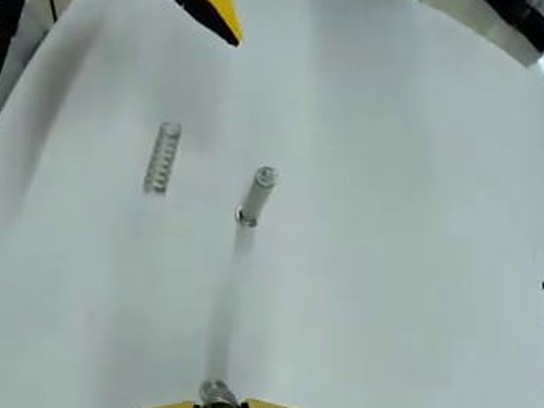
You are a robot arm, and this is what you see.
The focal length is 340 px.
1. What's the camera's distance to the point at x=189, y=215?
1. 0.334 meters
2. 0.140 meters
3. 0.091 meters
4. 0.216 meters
4.
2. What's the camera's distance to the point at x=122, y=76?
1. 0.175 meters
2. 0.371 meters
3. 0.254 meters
3.
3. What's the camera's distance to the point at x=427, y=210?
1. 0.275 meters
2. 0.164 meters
1.
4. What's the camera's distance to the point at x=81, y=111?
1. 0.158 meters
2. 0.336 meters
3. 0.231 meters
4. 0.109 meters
3.
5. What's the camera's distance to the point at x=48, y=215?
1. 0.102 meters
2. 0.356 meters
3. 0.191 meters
3.
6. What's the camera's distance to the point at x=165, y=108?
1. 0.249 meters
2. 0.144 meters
1.
